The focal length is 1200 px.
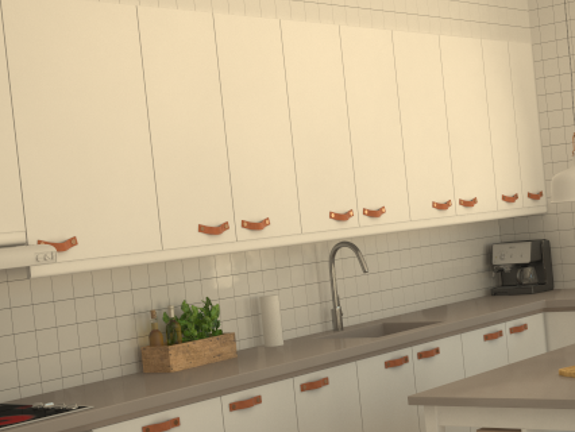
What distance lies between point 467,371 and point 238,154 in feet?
5.27

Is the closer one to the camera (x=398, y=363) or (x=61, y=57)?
(x=61, y=57)

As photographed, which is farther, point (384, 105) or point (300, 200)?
point (384, 105)

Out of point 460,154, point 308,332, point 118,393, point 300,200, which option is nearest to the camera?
point 118,393

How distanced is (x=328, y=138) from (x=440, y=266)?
147cm

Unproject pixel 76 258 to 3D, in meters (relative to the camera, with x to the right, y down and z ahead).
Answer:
(-0.73, 0.15, 4.20)

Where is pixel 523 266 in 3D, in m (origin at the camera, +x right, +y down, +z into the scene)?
(1.31, 0.28, 6.60)

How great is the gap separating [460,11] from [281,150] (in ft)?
5.48

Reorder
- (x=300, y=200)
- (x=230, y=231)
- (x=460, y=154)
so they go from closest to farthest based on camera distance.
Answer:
(x=230, y=231)
(x=300, y=200)
(x=460, y=154)

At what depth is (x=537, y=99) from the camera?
673cm

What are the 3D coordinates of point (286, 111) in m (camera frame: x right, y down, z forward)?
(0.00, -0.44, 5.10)

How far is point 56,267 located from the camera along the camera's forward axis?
4.14 m

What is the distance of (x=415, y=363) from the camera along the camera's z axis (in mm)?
5273

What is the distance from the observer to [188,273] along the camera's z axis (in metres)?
5.06

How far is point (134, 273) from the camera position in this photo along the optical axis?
15.9ft

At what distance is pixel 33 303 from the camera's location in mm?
4462

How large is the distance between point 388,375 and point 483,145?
1.67 meters

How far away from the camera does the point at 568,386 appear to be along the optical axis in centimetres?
372

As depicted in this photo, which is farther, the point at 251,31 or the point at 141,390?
the point at 251,31

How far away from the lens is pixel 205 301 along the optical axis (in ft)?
16.4

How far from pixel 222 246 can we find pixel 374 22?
151cm

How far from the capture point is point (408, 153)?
5.74m

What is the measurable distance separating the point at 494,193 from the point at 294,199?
5.29ft
